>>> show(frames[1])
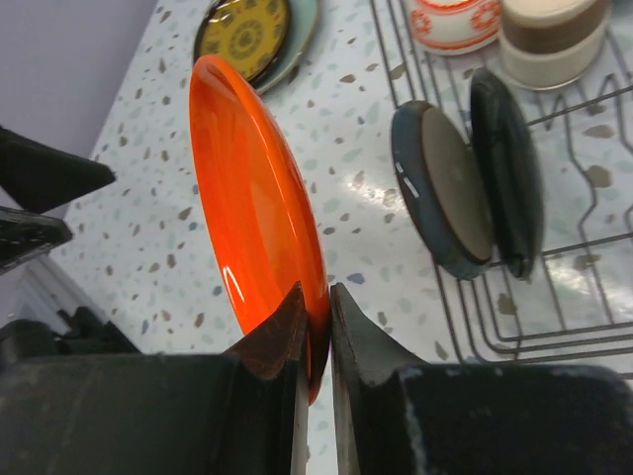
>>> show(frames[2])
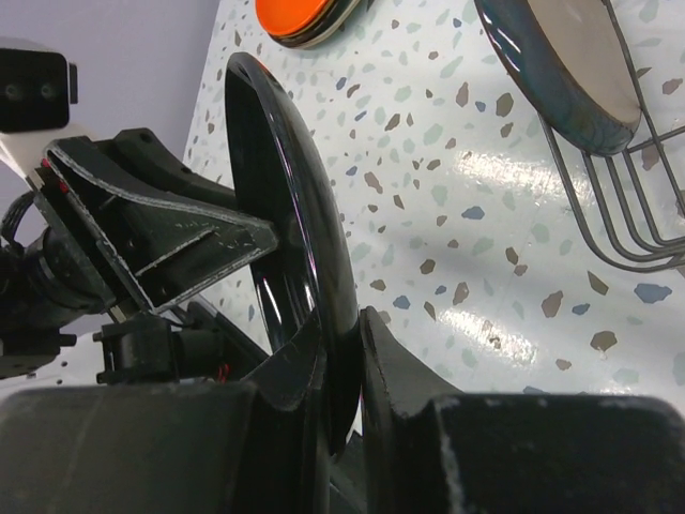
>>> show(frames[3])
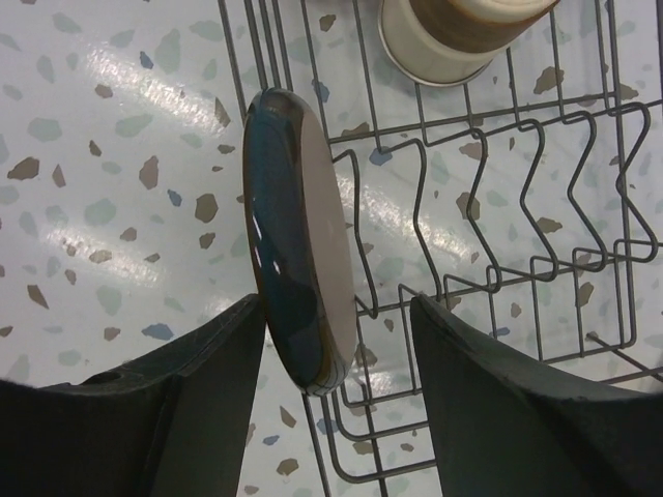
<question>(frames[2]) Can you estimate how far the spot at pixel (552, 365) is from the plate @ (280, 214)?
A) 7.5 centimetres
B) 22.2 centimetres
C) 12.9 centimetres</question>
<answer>B)</answer>
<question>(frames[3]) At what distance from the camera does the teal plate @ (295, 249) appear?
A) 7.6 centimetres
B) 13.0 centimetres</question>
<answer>B)</answer>
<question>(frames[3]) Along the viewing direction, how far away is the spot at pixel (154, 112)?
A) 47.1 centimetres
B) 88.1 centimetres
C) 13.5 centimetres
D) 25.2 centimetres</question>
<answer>D)</answer>
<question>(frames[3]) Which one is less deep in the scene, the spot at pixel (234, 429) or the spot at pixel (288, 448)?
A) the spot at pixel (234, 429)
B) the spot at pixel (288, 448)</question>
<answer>A)</answer>
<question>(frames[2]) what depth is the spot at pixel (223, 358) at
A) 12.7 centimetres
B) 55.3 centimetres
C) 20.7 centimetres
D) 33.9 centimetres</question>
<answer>B)</answer>
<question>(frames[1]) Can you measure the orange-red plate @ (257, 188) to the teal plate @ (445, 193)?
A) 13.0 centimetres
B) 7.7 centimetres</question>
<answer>A)</answer>
